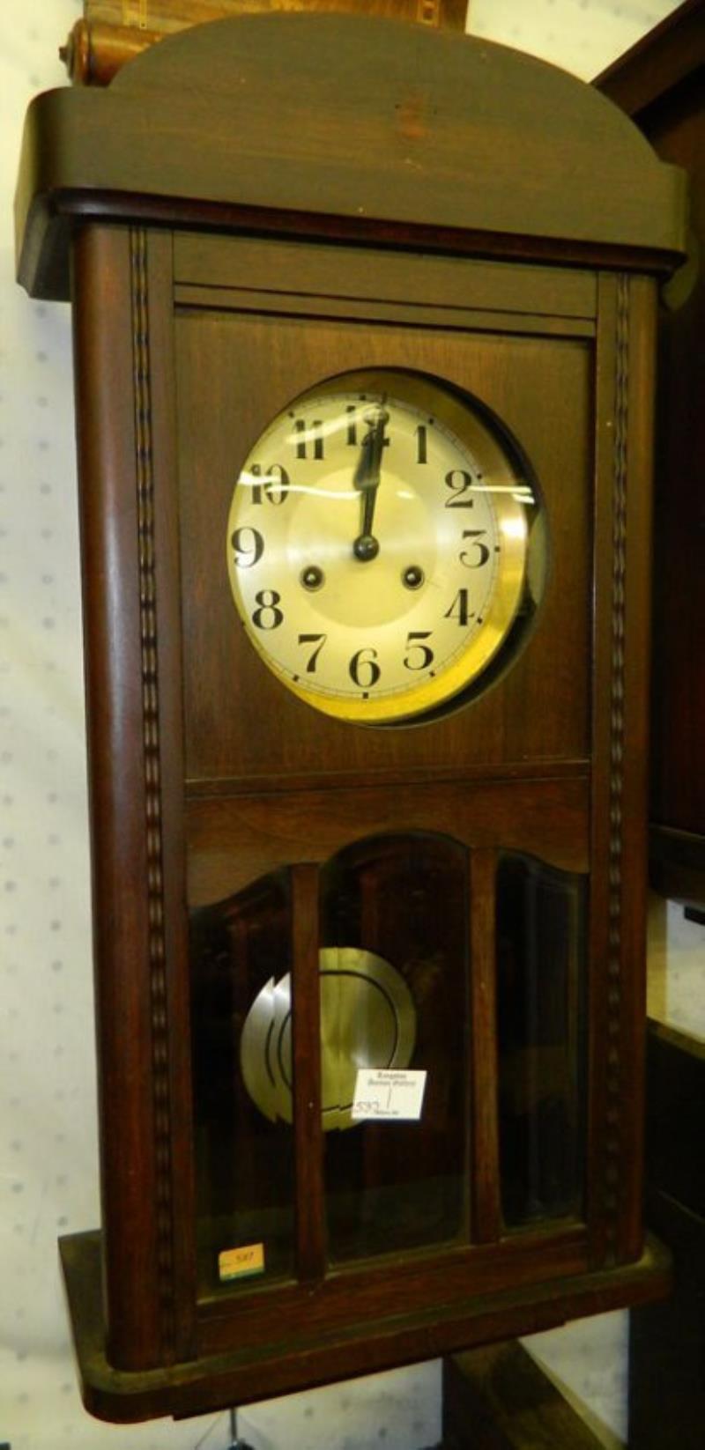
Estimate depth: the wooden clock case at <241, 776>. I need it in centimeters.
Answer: 83.5 centimeters
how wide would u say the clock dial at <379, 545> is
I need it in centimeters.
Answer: 19.4 centimeters
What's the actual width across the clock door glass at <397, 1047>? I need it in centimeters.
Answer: 8.2 centimeters
